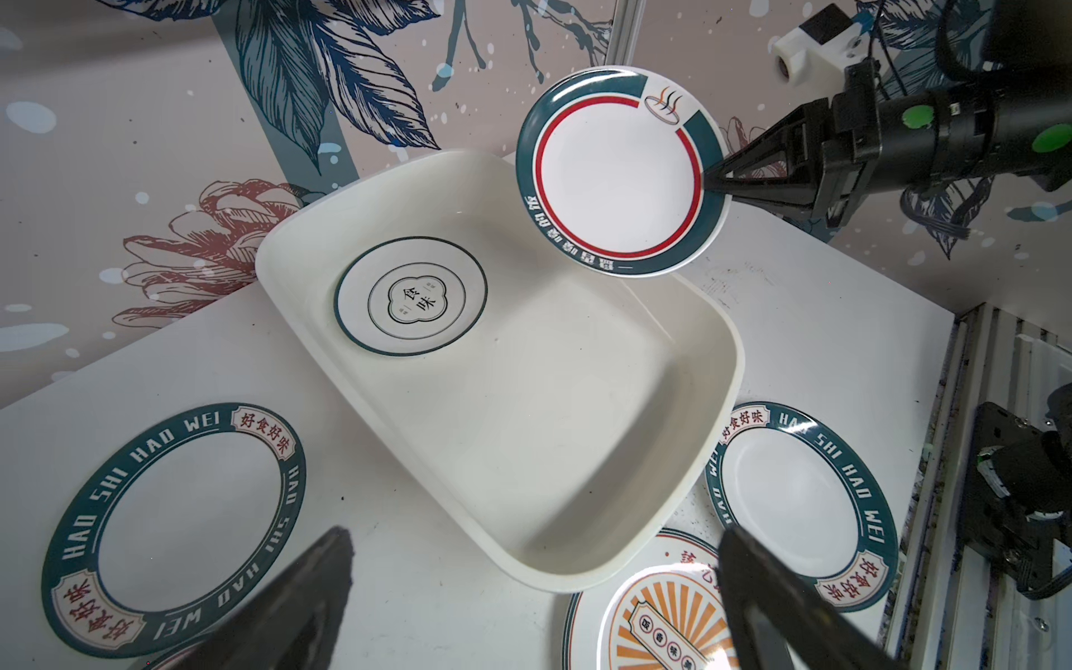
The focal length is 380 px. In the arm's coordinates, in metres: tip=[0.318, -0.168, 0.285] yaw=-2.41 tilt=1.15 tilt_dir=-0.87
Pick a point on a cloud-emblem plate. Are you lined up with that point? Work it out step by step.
Cloud-emblem plate: pixel (411, 297)
Where the gripper would land if lowered straight down: (507, 623)
Error right in the image ≈ -0.130 m
Error up in the image ≈ 0.304 m
Image right, in the arm's axes = (cos(yaw), sin(yaw)) = (cos(-2.41), sin(-2.41)) = (-0.744, -0.668)
Image up, in the arm's axes = (-sin(yaw), cos(yaw)) = (0.668, -0.744)
Move = error right * image right + error up * image up = -0.130 * (-0.744, -0.668) + 0.304 * (0.668, -0.744) = (0.300, -0.139) m
Goal = tip + move = (0.318, -0.168) + (0.300, -0.139) = (0.618, -0.307) m
Length of the move = sqrt(0.300^2 + (-0.139)^2) = 0.331 m
Lined up (within 0.02 m)? 0.331 >= 0.02, so no
